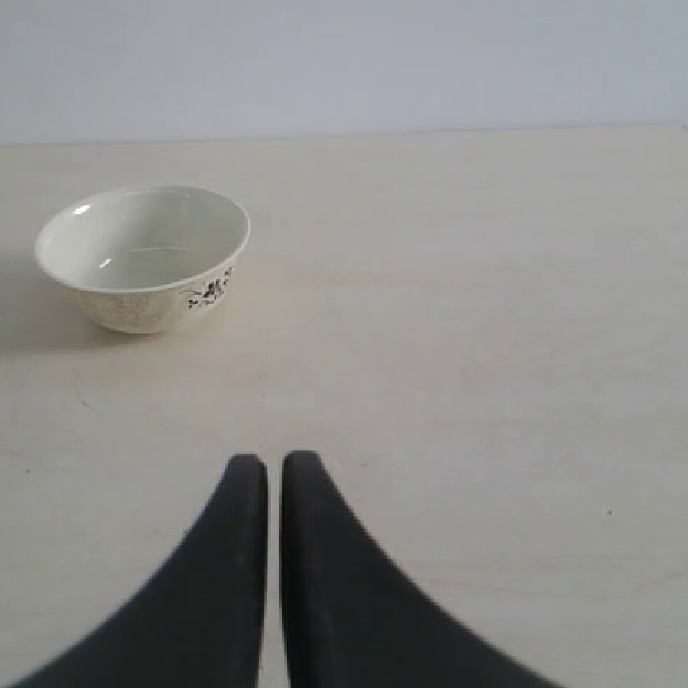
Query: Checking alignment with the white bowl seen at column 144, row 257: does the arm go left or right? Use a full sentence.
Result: To bring the tool in line with the white bowl, nudge it left.
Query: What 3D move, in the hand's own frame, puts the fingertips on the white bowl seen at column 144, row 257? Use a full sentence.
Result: In the gripper's frame, the offset from the fingertips to the white bowl seen at column 144, row 257 is 0.085 m left, 0.057 m down and 0.356 m forward.
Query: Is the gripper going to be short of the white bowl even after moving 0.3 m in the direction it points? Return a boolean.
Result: true
